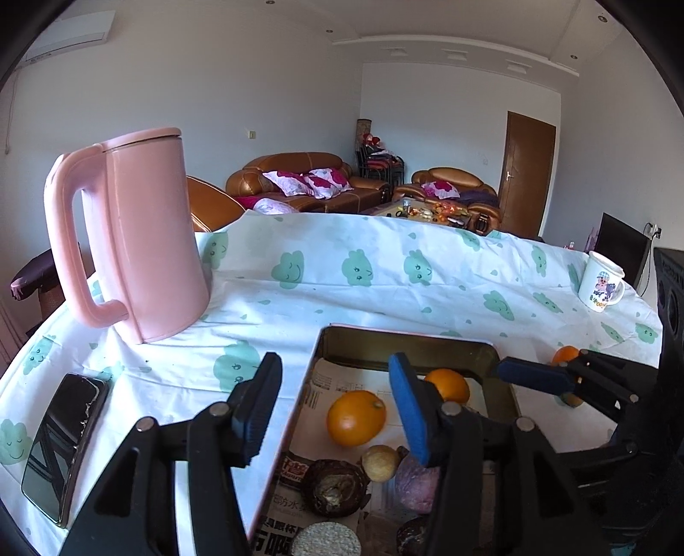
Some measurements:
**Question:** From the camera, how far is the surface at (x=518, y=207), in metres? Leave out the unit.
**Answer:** 3.304

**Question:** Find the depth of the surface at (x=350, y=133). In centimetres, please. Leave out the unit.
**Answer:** 388.0

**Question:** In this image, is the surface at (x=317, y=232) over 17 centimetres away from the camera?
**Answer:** yes

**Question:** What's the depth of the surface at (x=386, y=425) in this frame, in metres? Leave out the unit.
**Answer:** 0.174

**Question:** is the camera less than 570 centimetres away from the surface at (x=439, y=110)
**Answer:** yes

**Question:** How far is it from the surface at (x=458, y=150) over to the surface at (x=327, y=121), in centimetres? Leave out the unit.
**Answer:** 214.0

